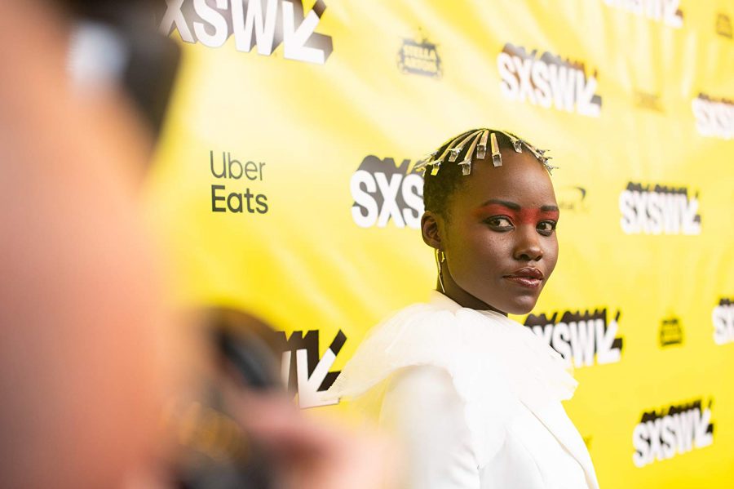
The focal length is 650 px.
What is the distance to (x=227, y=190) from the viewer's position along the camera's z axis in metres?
1.06

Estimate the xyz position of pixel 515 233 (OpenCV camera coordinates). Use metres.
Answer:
(0.19, -0.01, 0.81)

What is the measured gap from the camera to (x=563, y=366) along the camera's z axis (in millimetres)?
862

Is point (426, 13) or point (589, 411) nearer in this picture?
point (426, 13)

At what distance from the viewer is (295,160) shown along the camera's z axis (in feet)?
3.72

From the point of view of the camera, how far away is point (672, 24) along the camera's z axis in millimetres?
1793

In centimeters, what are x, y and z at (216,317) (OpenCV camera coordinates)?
(-6, 3, 24)

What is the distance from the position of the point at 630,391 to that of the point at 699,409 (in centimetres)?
32

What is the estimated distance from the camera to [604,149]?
5.32ft

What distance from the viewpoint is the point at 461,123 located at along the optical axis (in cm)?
136

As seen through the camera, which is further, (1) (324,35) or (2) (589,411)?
(2) (589,411)

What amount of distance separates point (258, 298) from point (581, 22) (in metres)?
1.09

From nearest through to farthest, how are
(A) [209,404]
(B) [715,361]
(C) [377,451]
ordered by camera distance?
(A) [209,404] < (C) [377,451] < (B) [715,361]

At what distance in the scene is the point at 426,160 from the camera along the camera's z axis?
89 cm

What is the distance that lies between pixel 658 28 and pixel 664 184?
1.40ft

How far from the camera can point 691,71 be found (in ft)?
6.01

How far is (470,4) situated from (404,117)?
323mm

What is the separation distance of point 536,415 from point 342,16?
2.64 ft

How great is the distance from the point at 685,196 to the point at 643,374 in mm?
510

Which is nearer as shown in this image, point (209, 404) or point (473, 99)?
point (209, 404)

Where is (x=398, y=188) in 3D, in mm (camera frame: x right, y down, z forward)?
(61, -108, 1263)

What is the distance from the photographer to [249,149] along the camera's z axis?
1084 millimetres

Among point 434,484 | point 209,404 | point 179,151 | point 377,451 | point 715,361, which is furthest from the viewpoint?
point 715,361
